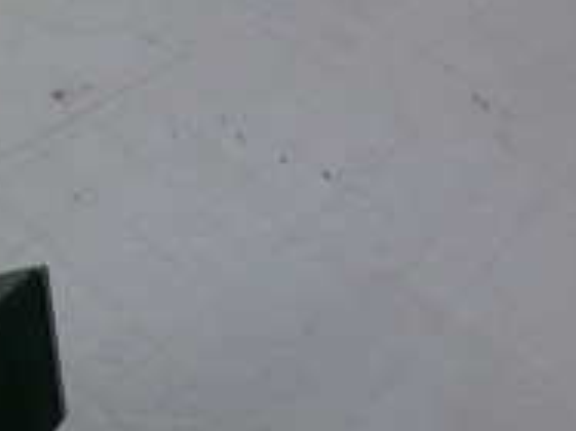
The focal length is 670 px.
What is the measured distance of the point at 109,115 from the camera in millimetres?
217

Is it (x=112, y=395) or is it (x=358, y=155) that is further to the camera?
(x=358, y=155)

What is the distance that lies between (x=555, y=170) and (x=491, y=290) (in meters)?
0.062

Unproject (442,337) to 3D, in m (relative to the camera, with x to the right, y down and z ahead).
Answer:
(0.042, 0.033, 0.179)

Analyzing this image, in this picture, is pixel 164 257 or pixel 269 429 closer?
pixel 269 429

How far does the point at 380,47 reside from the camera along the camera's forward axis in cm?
26.1

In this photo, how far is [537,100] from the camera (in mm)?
254

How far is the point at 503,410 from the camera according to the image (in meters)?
0.168

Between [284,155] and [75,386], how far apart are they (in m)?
0.097

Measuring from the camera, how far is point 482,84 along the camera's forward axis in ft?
0.837

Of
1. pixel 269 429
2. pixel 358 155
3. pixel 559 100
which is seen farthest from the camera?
pixel 559 100

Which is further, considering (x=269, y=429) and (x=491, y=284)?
(x=491, y=284)

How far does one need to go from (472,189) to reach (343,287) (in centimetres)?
6.2

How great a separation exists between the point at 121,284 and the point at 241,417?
0.159 ft

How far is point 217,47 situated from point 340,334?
0.122m

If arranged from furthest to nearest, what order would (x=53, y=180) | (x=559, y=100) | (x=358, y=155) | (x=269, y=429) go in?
(x=559, y=100) > (x=358, y=155) > (x=53, y=180) > (x=269, y=429)

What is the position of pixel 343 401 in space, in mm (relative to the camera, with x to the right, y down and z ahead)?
(14, 47, 164)

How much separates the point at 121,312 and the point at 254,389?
1.57 inches

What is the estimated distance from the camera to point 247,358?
16.8 centimetres

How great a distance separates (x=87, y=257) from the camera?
7.15 inches

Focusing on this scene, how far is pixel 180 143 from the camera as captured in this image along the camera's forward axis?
0.214 metres

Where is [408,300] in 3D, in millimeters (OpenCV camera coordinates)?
(34, 24, 186)

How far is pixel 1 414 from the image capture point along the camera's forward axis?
0.081 m
